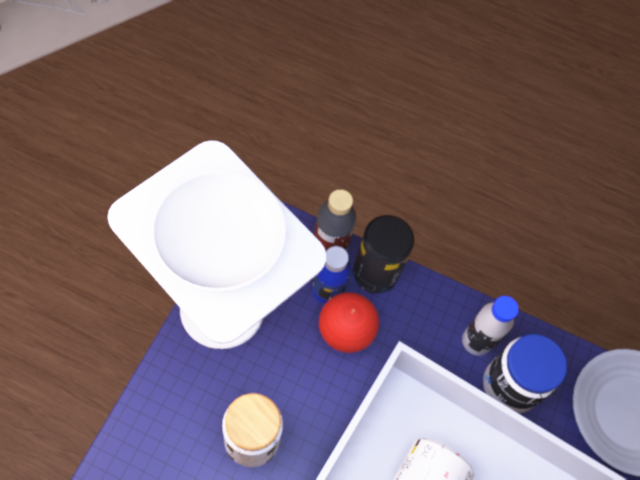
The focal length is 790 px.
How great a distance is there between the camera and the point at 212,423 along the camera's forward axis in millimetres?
1010

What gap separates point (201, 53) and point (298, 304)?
50.29 inches

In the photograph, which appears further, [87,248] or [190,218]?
[87,248]

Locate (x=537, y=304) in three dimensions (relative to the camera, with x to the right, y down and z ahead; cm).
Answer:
(53.7, 15.9, 194.0)

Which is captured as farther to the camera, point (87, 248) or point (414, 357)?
point (87, 248)

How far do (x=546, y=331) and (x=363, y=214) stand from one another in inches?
37.13

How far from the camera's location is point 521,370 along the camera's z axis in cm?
96.0

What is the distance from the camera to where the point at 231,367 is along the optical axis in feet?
3.42

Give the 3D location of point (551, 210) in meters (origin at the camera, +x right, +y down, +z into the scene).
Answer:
(0.606, -0.077, 2.058)

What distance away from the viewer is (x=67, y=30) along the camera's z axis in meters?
2.16

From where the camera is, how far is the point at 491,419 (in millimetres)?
1016

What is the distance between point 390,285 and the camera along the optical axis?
3.561 feet

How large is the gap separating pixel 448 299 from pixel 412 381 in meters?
0.13

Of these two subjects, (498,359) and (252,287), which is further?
(498,359)

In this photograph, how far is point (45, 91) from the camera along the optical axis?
2.08m

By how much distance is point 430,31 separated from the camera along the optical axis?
2.28 m

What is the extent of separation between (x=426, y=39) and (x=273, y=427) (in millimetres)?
1616

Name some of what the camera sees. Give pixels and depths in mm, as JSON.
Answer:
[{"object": "bottle", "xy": [332, 275], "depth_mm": 1014}]
